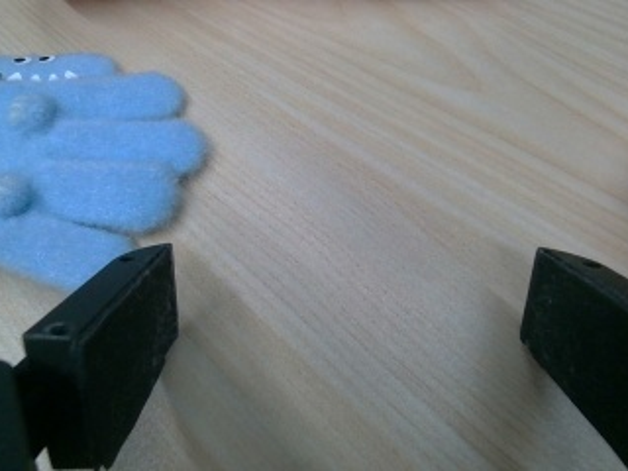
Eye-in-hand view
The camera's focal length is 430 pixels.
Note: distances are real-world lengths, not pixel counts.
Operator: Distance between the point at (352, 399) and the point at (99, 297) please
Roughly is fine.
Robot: about 0.06 metres
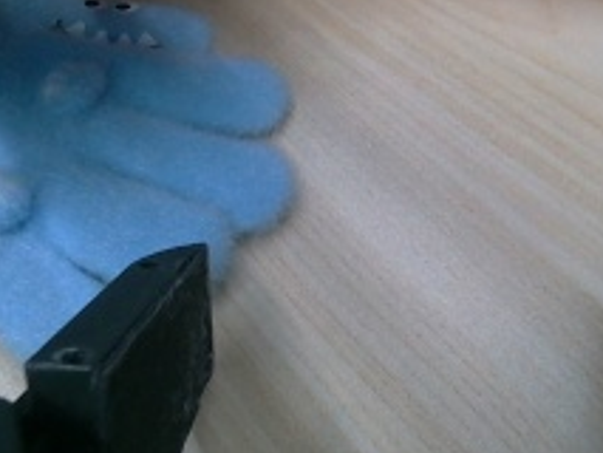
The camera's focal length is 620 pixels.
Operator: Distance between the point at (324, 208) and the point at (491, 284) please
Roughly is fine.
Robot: about 0.04 metres
